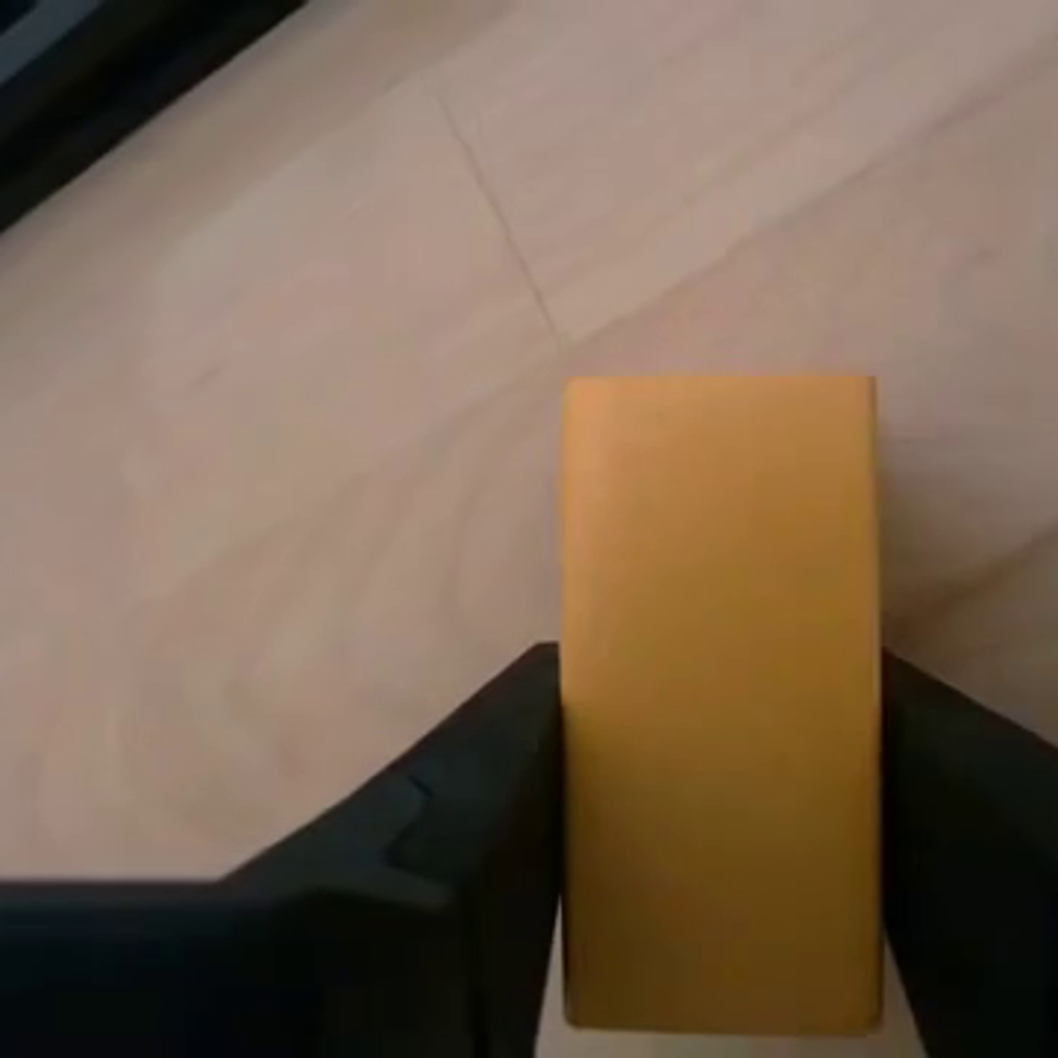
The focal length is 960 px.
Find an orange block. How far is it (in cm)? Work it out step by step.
Location: (721, 706)
Edges: (565, 705), (877, 705)
Apparent size = 877 - 565 = 312 px
Actual size ≈ 2.9 cm
Depth = focal length · actual size / apparent size = 960 · 2.9 / 312 = 8.9 cm
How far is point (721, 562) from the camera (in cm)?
8.8
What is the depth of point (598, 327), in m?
0.122
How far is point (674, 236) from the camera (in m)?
0.119
